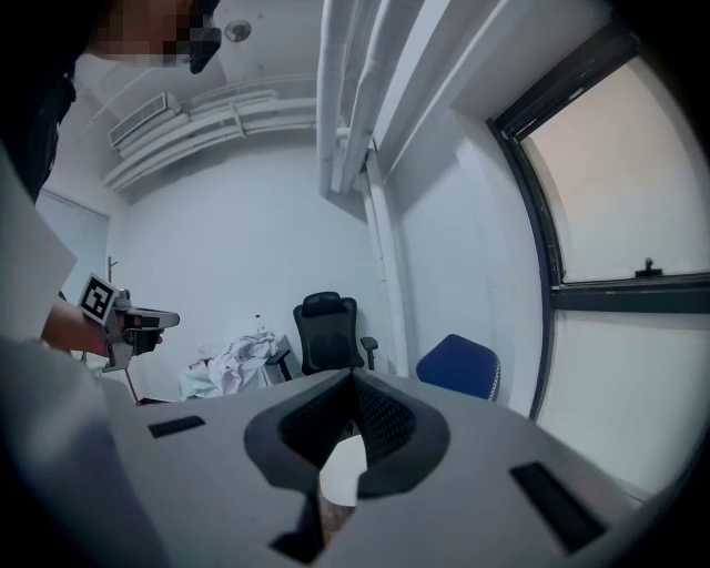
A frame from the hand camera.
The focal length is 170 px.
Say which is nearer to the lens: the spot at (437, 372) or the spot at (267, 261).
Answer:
The spot at (437, 372)
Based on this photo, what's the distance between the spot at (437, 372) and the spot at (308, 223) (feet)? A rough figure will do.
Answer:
5 feet
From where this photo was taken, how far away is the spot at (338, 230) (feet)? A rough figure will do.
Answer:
5 feet
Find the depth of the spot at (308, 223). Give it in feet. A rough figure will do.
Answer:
5 feet
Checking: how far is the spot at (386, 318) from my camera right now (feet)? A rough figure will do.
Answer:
4 feet
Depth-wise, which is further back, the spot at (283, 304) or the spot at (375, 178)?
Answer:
The spot at (283, 304)
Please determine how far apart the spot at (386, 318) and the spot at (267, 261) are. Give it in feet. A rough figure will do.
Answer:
4 feet
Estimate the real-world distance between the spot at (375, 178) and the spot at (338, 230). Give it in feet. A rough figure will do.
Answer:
2 feet
